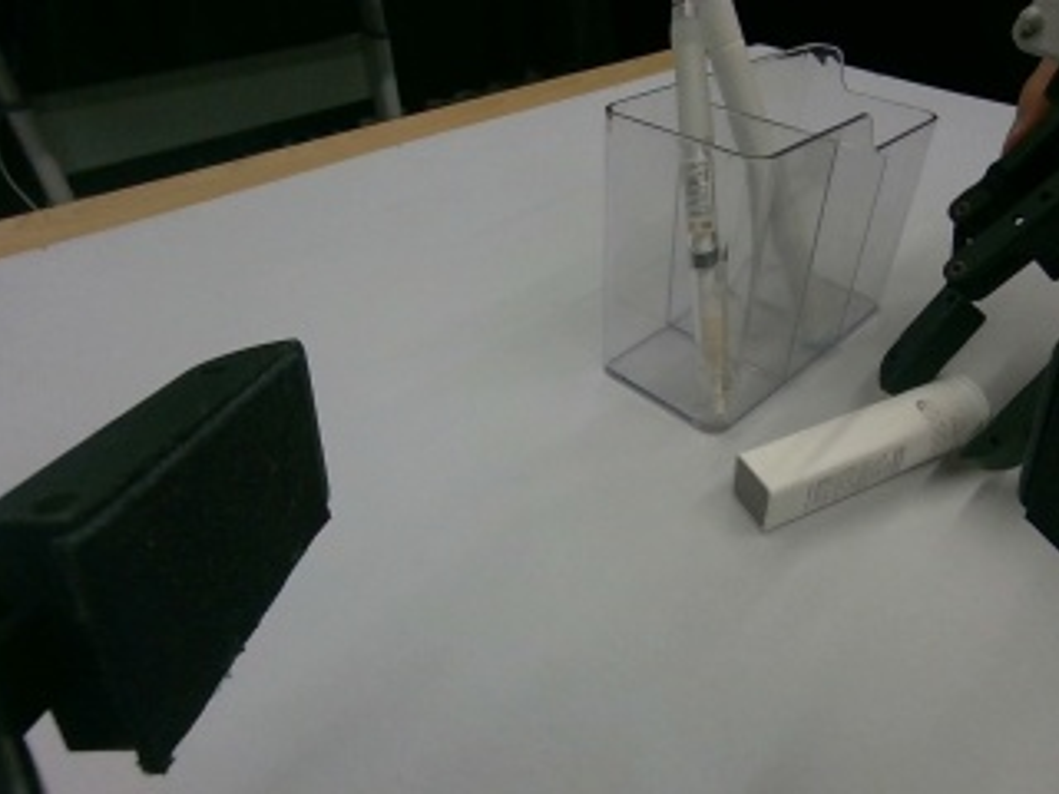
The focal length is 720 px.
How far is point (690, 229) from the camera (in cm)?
22.0
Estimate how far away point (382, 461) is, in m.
0.247
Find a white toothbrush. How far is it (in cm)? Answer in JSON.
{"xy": [703, 183], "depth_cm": 20.7}
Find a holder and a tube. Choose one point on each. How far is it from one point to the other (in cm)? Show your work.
Holder: pixel (766, 233), depth ~ 21.4 cm
Tube: pixel (865, 451), depth ~ 22.7 cm
Gap in the image plane ~ 7.4 cm
Depth gap = 22.7 - 21.4 = 1.3 cm
Distance = sqrt(gap in the image plane**2 + depth gap**2) = sqrt(7.4**2 + 1.3**2) = 7.5 cm
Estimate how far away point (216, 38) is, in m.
1.543
